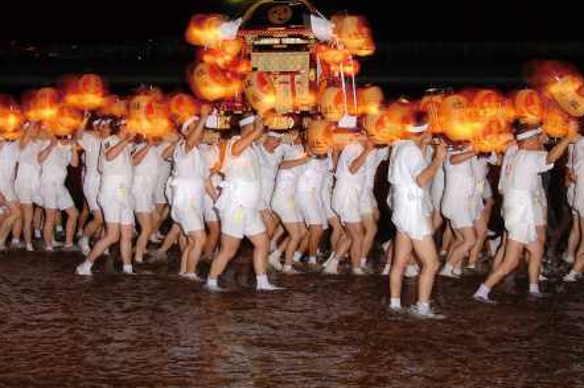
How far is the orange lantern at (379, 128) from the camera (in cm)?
763.3
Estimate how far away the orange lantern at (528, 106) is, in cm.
773.4
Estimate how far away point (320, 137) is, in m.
8.38
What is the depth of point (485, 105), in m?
7.83
